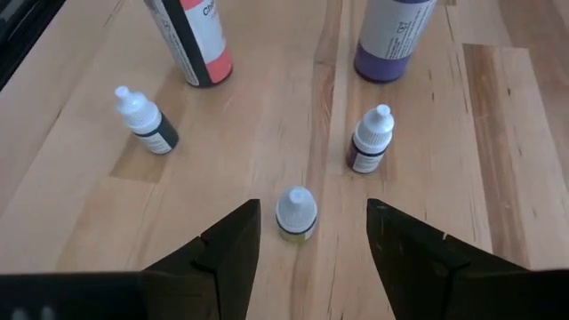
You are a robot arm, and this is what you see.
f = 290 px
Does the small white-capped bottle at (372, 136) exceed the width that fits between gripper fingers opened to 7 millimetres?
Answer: yes
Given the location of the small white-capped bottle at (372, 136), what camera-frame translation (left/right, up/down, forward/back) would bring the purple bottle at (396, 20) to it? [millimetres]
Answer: 17 millimetres to the left; 61 millimetres down; 15 millimetres back
